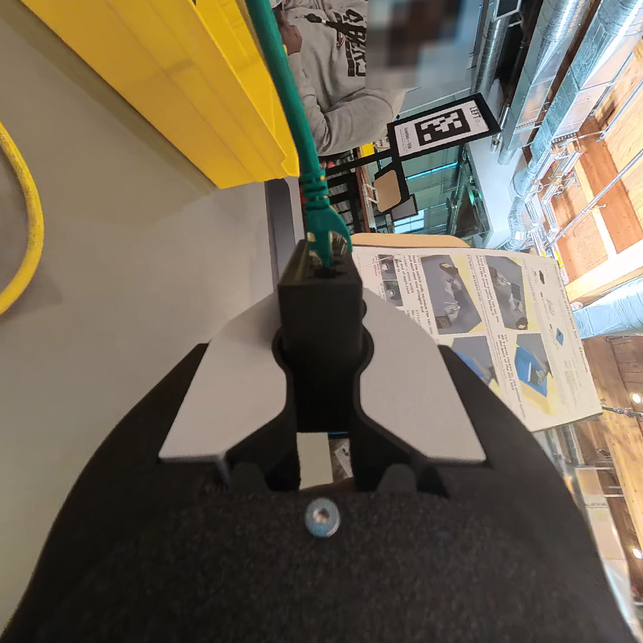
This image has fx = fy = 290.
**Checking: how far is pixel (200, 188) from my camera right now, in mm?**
330 mm.

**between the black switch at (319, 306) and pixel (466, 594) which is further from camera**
The black switch at (319, 306).

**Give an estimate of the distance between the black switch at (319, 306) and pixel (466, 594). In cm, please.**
6.2 cm.

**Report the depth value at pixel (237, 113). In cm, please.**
25.6 cm.

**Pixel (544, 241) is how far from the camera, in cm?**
448.1 cm.

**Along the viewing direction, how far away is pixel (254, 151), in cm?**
29.9 cm.

